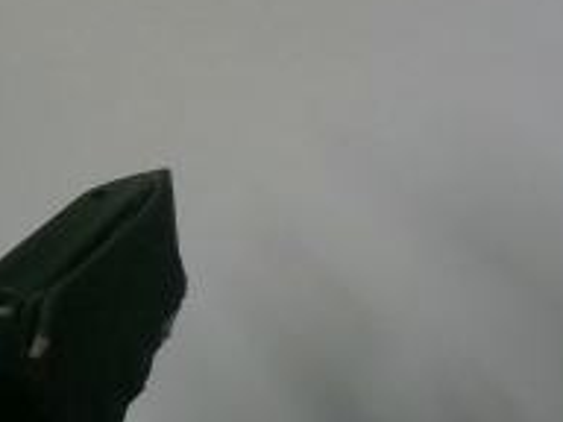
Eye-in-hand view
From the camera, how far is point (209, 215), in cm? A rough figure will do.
19 centimetres
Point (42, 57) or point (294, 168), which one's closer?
point (294, 168)
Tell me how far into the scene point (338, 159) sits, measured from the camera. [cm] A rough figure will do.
19 centimetres
